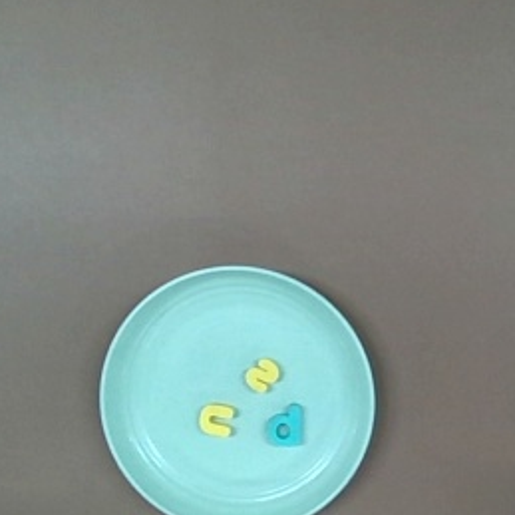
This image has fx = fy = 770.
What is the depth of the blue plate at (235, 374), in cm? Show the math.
True size: about 19.9 cm
Edge pixels: (100, 400), (374, 400)
Size in the image = 374 - 100 = 274 px
Depth = focal length * true size / size in the image = 770 * 19.9 / 274 = 55.9 cm
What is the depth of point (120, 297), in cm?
57.5
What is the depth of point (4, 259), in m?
0.574
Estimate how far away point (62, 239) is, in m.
0.571
